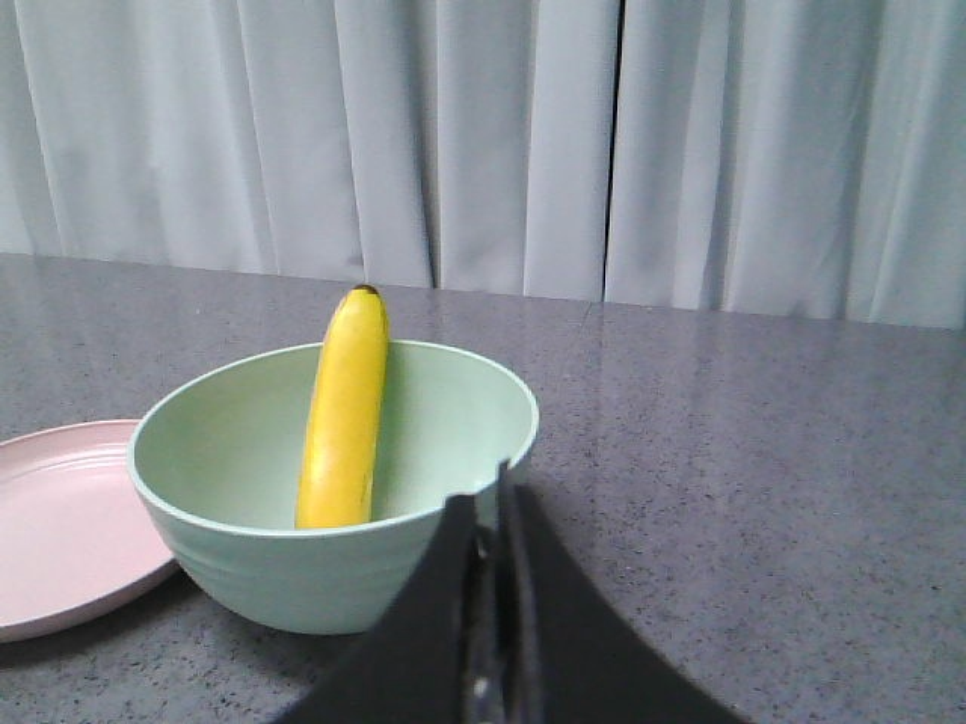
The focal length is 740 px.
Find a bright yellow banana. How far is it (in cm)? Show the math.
Pixel: (350, 377)
Endpoints: (311, 404), (379, 411)
Apparent size = sqrt((379 - 311)^2 + (411 - 404)^2) = 68 px
Real size ≈ 3.8 cm
Distance = focal length * real size / apparent size = 740 * 3.8 / 68 = 41.4 cm
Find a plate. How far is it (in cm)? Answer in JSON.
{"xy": [82, 549], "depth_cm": 42.7}
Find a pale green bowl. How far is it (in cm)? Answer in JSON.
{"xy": [216, 451], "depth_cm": 41.9}
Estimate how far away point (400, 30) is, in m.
0.770
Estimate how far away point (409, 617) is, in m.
0.079
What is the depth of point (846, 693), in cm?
33.3
